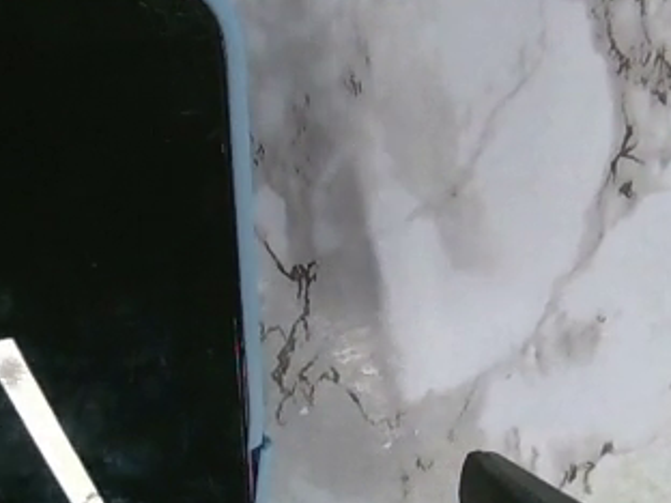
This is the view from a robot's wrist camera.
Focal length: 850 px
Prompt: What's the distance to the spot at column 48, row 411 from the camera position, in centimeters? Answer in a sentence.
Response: The spot at column 48, row 411 sits about 15cm away.

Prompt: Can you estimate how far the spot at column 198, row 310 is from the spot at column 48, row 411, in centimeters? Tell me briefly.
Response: 3cm

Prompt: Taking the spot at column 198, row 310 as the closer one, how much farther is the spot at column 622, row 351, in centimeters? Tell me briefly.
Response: Roughly 5cm farther from the camera.

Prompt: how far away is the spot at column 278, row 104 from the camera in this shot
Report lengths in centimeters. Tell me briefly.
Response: 15cm or so.

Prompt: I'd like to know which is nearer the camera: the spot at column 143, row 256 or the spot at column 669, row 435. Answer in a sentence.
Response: That's the spot at column 143, row 256.

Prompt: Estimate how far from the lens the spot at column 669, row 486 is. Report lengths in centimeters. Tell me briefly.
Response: Looks like 22cm.

